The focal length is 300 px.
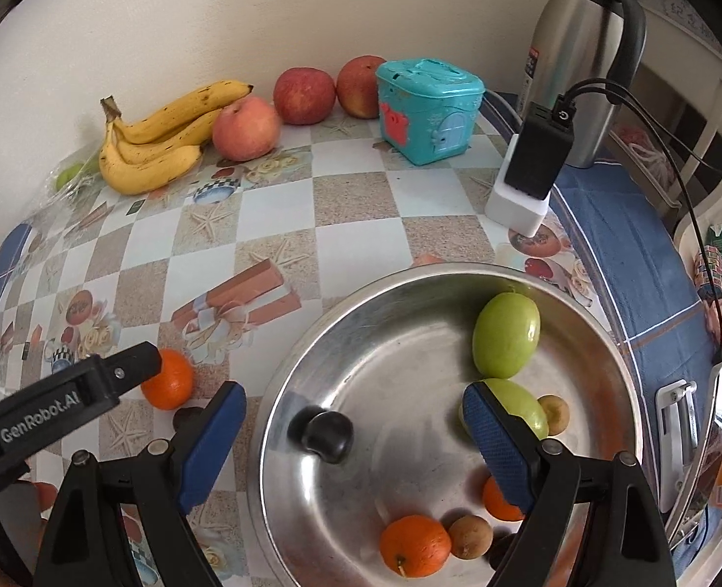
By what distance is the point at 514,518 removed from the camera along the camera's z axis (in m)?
0.109

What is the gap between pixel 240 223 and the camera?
0.234 metres

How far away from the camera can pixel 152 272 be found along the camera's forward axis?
21.7 cm

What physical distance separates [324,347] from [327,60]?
0.366 metres

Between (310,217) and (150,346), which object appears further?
(310,217)

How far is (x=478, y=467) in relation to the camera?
5.66 inches

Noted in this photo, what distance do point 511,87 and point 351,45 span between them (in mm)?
251

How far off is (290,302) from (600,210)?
31.7 centimetres

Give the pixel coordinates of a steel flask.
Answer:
[585,59]

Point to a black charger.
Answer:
(531, 172)

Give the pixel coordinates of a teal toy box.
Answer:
(428, 108)

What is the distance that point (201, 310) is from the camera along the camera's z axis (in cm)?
19.9

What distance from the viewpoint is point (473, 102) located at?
0.208m

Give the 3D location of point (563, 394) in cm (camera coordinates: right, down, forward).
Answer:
(13.2, 6.4, 15.6)

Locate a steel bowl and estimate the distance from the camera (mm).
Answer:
[305,359], 149 mm

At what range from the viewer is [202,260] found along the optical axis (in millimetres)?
219

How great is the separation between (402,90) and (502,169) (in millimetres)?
104

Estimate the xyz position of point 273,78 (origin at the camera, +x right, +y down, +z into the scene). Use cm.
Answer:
(-11.3, -28.7, 31.4)

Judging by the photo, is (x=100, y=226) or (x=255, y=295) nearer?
(x=255, y=295)

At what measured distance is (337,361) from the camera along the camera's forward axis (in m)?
0.164

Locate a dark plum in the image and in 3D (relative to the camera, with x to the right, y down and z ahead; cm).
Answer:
(329,436), at (-1.5, 7.2, 14.0)

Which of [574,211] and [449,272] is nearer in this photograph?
[449,272]
